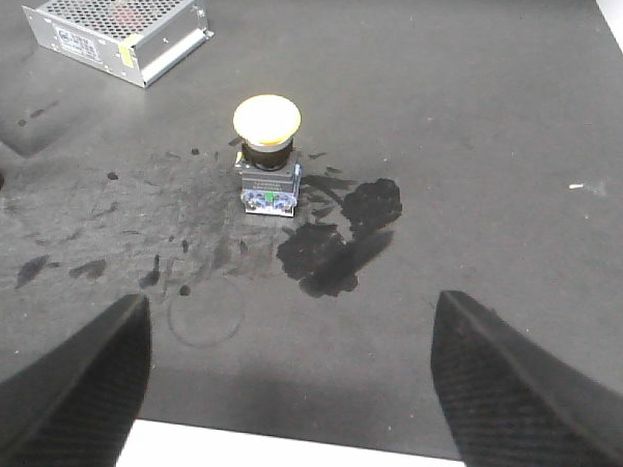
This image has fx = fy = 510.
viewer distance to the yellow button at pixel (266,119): 30 centimetres.
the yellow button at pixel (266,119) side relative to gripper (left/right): Left.
